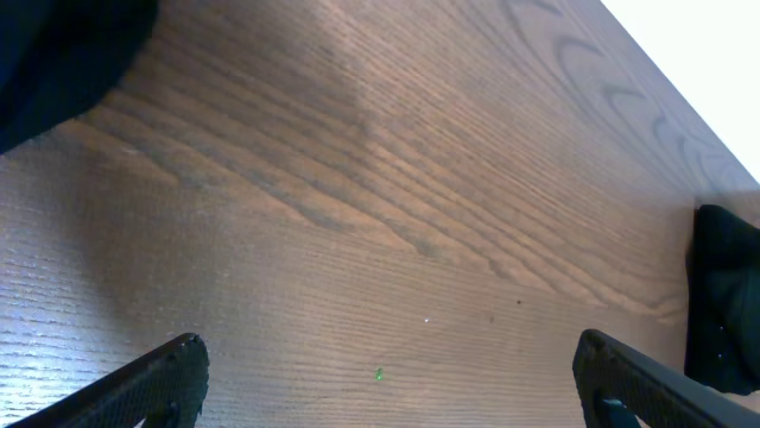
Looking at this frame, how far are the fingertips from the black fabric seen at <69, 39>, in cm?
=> 17.2 centimetres
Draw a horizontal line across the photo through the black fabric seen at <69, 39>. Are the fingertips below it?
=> yes
